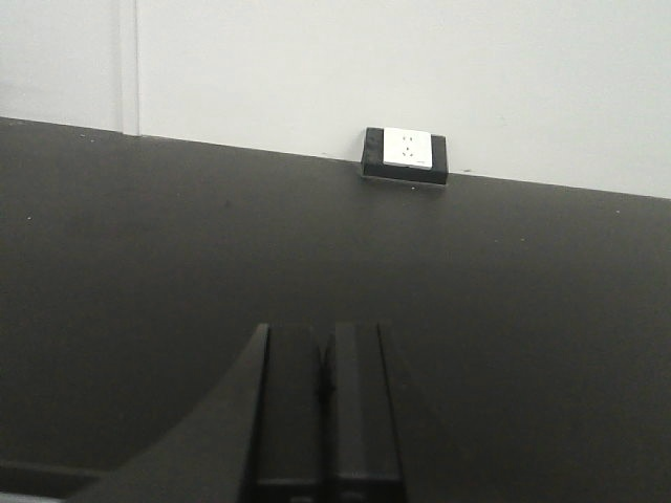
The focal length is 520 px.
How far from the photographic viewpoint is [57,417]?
33.0cm

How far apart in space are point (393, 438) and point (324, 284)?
0.446m

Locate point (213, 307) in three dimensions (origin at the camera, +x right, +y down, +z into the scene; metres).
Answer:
(-0.097, 0.069, 0.462)

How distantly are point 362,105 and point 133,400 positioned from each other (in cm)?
70.2

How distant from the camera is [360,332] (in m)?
0.110

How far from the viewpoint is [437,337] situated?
463 mm

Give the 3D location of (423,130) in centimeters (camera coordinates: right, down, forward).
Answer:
(18.4, -18.1, 94.8)

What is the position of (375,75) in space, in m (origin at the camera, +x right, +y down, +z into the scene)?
(0.094, -0.270, 0.912)

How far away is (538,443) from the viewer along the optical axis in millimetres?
359

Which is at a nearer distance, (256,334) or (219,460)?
(219,460)

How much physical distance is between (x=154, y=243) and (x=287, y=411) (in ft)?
1.660

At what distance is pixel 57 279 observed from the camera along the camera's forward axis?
476mm

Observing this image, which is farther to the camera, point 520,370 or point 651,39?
point 651,39

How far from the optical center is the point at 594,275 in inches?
24.80

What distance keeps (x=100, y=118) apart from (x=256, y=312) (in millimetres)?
661

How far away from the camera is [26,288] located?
0.456 m

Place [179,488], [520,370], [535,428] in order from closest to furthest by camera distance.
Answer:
[179,488]
[535,428]
[520,370]

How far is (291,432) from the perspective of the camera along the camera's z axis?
85 millimetres

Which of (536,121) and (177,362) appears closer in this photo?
(177,362)

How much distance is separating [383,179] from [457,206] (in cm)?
14.4

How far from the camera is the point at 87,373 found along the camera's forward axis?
0.370 meters

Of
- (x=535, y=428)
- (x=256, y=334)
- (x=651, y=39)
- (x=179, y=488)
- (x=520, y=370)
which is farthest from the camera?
(x=651, y=39)

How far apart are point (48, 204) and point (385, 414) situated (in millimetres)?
634
